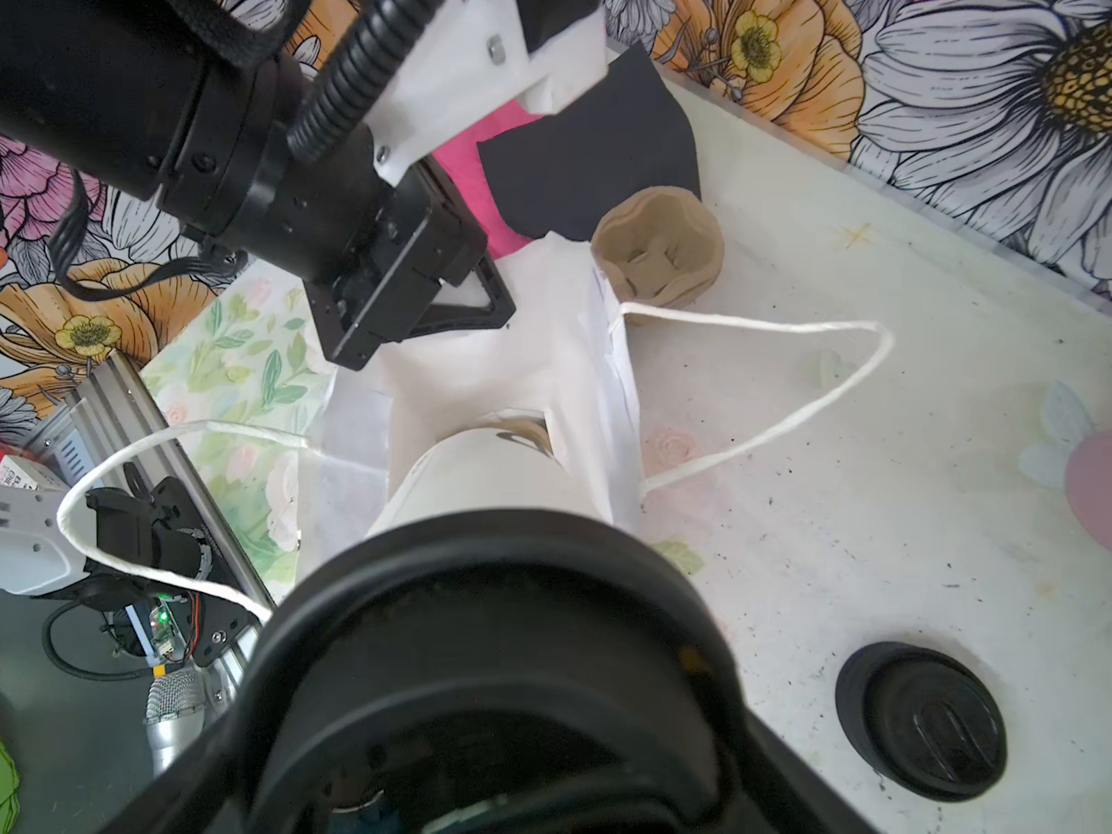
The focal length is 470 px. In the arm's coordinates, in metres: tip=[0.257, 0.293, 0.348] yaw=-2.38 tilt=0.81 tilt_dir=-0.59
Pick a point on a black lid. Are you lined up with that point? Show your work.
Black lid: pixel (919, 714)
Going straight down, the gripper lands at: (567, 629)
Offset right in the picture ≈ 0.234 m
Offset up in the picture ≈ -0.046 m
Picture right, in the arm's axes = (cos(yaw), sin(yaw)) = (cos(-2.38), sin(-2.38)) = (-0.724, -0.690)
Picture up, in the arm's axes = (-sin(yaw), cos(yaw)) = (0.690, -0.724)
Move = offset right × picture right + offset up × picture up = 0.234 × (-0.724, -0.690) + (-0.046) × (0.690, -0.724) = (-0.201, -0.128) m
Goal = tip + move = (0.257, 0.293) + (-0.201, -0.128) = (0.056, 0.165) m
Length of the move = √((-0.201)² + (-0.128)²) = 0.238 m
Lined up (within 0.02 m)? 0.238 ≥ 0.02, so no
